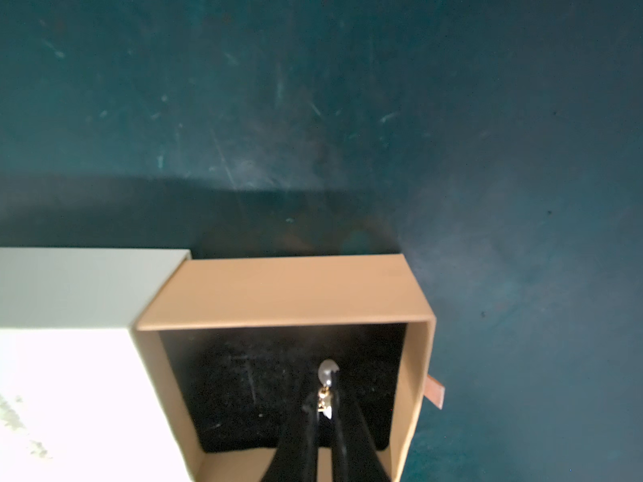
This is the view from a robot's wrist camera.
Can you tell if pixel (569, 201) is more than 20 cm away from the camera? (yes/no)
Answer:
no
